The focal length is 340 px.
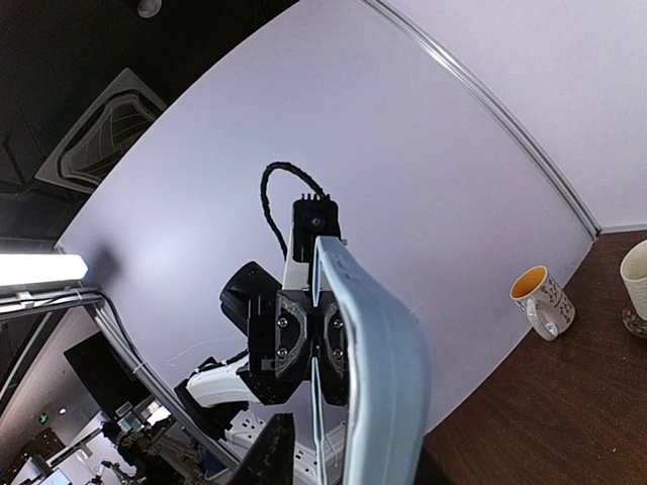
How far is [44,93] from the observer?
4.142ft

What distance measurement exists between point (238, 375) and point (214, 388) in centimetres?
9.3

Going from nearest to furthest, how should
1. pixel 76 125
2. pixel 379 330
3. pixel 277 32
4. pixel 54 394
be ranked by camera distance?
1. pixel 379 330
2. pixel 277 32
3. pixel 76 125
4. pixel 54 394

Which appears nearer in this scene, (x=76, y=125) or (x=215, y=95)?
(x=215, y=95)

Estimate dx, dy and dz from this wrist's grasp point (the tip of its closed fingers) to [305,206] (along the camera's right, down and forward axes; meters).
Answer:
(-0.019, -0.080, 0.171)

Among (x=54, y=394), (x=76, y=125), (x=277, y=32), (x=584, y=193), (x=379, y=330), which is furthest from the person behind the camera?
(x=54, y=394)

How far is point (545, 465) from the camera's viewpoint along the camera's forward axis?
33.2 cm

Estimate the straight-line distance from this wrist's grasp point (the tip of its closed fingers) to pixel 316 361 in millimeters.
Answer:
104

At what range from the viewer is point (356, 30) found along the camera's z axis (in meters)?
0.73

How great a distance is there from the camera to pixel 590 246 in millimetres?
682

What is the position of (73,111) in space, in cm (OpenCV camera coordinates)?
(-148.4, -74.6, 151.4)

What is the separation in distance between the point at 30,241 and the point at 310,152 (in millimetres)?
2472

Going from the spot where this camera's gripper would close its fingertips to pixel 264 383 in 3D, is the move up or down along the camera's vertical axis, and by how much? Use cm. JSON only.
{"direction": "down", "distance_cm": 10.6}

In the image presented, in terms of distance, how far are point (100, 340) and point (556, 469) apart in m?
1.00

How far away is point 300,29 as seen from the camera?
0.73 metres

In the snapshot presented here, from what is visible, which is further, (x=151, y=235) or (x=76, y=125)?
(x=76, y=125)

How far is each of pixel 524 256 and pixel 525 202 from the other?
125 millimetres

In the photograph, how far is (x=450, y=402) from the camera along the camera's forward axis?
66.7 centimetres

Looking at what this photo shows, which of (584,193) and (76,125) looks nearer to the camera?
(584,193)

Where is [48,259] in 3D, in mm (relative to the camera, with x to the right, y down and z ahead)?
(-525, 36, 492)

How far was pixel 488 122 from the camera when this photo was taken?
28.37 inches

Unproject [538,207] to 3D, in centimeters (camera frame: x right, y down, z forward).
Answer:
(49.7, -7.7, 70.7)

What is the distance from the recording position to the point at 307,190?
0.70 metres

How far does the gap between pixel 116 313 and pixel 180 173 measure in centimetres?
36.0

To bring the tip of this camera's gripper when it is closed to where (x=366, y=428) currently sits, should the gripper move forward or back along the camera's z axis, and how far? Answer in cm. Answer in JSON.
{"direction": "back", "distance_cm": 4.8}

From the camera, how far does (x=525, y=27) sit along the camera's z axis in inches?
18.74

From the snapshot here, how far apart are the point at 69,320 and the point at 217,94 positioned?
3570 mm
